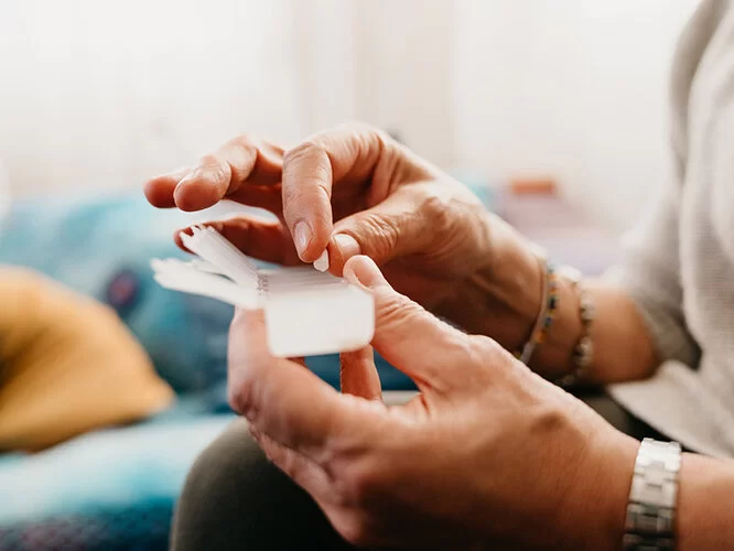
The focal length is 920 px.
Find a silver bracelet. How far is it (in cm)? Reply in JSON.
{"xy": [585, 333], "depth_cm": 44.7}
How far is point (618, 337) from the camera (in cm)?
45.3
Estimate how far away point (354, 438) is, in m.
0.26
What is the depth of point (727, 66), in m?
0.40
